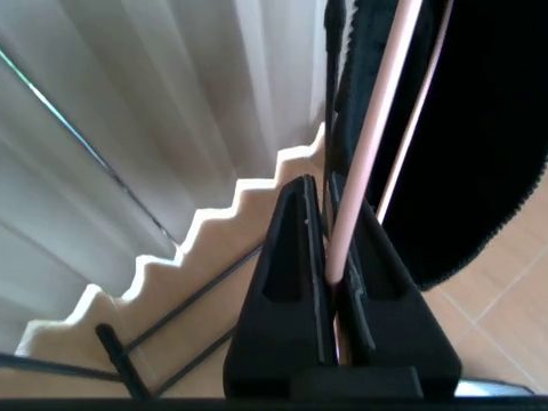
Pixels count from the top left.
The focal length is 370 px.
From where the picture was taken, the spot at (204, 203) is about 45.4 inches away.
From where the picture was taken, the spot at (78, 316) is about 47.1 inches away.
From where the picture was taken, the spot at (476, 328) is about 41.5 inches away.
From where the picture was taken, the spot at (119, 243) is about 41.4 inches away.
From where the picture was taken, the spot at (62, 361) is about 45.0 inches away.
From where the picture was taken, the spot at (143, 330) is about 45.6 inches away.
